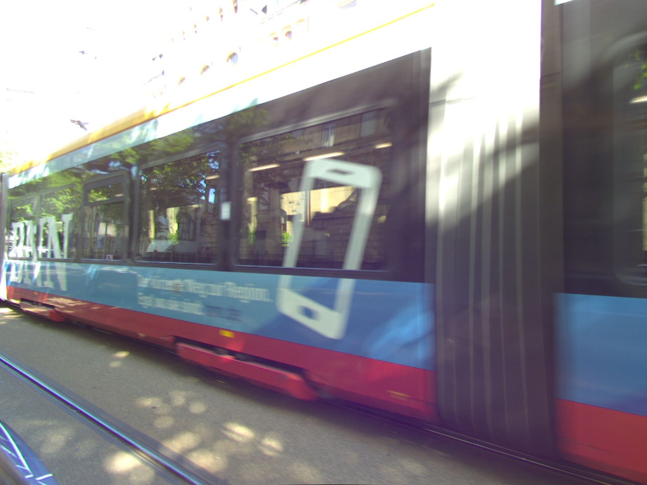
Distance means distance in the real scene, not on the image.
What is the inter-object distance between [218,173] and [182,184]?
0.64 m

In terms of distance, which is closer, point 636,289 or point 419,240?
point 636,289

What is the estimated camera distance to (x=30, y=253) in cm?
783

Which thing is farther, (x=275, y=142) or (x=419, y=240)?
(x=275, y=142)

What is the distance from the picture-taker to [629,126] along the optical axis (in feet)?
6.84

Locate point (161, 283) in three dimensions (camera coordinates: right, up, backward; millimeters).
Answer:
(-1896, -470, -4767)

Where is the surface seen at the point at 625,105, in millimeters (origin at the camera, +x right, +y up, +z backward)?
(1566, 691, -2061)

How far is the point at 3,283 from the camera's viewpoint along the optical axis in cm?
931

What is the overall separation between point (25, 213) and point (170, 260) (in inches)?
221

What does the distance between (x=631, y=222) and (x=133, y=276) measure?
5.14 meters

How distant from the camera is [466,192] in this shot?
2.50 metres

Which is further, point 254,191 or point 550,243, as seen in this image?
point 254,191

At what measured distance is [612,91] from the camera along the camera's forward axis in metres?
2.10

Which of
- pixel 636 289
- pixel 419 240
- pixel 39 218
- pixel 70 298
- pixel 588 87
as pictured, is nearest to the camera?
pixel 636 289

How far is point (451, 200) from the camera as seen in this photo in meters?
2.55

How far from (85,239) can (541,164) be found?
251 inches

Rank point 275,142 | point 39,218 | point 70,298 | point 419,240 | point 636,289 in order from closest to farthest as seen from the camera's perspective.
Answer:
point 636,289 < point 419,240 < point 275,142 < point 70,298 < point 39,218

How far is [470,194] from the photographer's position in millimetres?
2463

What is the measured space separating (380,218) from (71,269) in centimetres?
553

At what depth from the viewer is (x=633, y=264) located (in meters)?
2.11

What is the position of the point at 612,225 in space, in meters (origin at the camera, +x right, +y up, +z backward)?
(1.52, 0.09, -2.09)

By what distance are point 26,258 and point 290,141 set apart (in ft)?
24.1

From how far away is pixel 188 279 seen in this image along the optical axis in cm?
439
